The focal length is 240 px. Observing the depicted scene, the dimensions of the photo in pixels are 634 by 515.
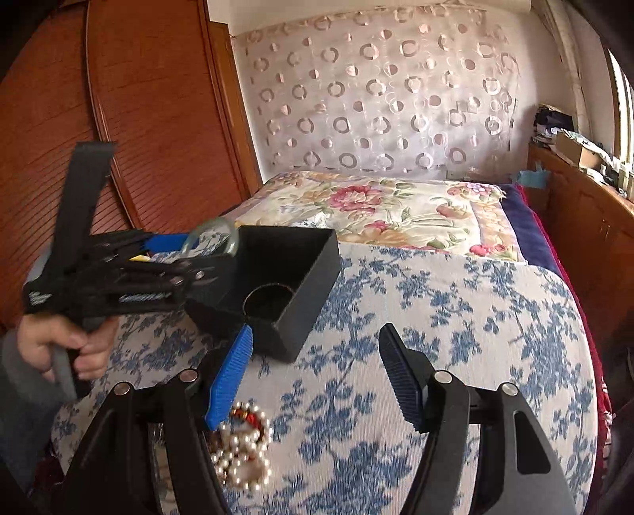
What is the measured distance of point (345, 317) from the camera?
22.9 cm

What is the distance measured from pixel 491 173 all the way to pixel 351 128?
4.030 feet

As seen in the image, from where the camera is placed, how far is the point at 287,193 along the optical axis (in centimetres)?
125.0

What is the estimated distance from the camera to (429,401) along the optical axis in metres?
0.07

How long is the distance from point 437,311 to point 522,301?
0.11 m

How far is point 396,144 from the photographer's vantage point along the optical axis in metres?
1.74

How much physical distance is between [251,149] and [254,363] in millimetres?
2365

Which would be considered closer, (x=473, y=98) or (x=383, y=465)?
(x=383, y=465)

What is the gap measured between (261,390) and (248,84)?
8.061 feet

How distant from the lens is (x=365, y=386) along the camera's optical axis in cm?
17.0

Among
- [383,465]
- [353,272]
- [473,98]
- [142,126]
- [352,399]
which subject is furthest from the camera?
[473,98]

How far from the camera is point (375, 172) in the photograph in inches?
77.09

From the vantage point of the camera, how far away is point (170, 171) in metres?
0.89

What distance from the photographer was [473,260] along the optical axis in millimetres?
252

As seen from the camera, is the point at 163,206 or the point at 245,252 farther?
the point at 163,206

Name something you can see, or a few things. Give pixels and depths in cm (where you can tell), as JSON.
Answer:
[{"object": "blue-flowered cloth", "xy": [456, 317], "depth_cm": 20.0}, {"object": "box", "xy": [301, 313], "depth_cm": 19.8}, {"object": "pearl bracelet", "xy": [242, 448]}, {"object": "jade bangle", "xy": [212, 232]}]

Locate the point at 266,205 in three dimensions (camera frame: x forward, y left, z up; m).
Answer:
(1.131, 0.238, 0.295)

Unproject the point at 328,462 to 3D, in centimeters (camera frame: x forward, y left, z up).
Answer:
(12.7, -0.9, -13.3)
